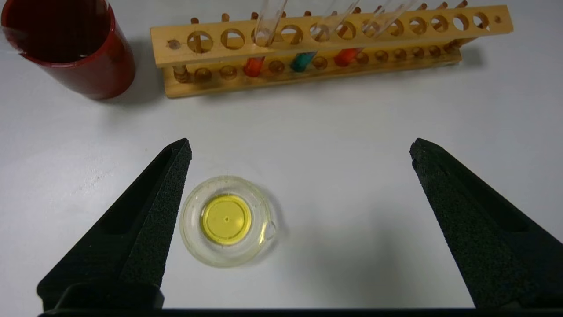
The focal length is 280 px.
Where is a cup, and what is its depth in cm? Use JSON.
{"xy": [71, 49], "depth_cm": 28.2}
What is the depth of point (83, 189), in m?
0.30
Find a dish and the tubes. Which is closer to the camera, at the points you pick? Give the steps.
Dish: at (226, 220), depth ≈ 32.0 cm
Tubes: at (268, 22), depth ≈ 24.1 cm
Depths: 24.1 < 32.0
Closer to the camera: tubes
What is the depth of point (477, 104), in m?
0.42
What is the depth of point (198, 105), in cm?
33.8
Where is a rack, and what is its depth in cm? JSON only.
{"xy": [308, 49], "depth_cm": 28.2}
